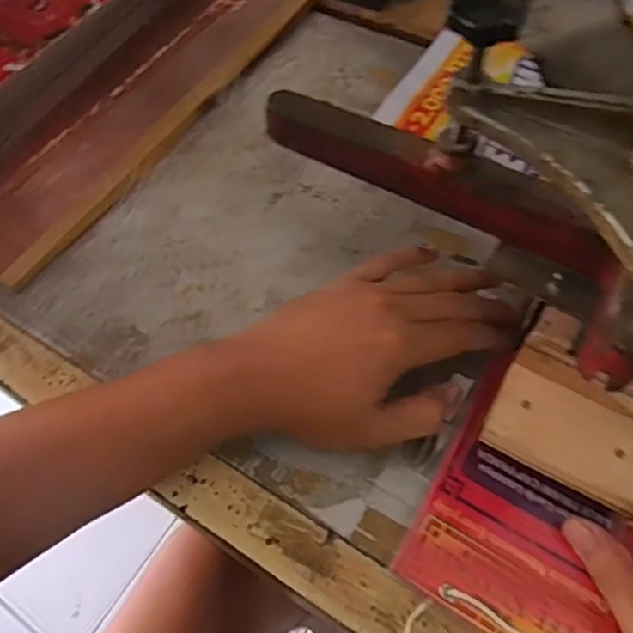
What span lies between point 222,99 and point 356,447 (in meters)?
0.317

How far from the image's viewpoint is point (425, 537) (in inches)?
13.86

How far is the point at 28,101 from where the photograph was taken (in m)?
0.484

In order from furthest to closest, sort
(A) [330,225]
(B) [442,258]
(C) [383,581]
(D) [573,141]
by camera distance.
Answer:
(A) [330,225] → (B) [442,258] → (C) [383,581] → (D) [573,141]

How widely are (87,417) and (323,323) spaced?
0.138m

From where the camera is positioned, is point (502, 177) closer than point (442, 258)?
Yes

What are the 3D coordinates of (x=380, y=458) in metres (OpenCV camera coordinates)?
(0.036, 0.080, 0.381)

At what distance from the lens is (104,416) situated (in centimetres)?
34.9

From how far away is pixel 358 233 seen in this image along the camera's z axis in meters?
0.465

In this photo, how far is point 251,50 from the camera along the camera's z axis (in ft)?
1.823

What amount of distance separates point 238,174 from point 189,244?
81 mm

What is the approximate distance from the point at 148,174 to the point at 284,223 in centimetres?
11.7

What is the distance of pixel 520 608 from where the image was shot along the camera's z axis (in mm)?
339

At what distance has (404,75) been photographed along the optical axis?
552mm

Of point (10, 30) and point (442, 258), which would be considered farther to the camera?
point (10, 30)

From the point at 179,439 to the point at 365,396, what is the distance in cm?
10.5

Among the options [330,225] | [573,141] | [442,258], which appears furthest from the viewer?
[330,225]

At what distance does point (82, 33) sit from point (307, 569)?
17.66 inches

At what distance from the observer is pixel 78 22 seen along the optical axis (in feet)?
1.672

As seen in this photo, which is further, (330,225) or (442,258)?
(330,225)

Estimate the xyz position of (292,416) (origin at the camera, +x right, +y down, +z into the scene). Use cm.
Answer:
(-1.3, 5.4, 35.4)

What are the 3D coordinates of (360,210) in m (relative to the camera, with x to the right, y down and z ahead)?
(0.032, -0.079, 0.476)

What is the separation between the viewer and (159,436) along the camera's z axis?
35.3 centimetres
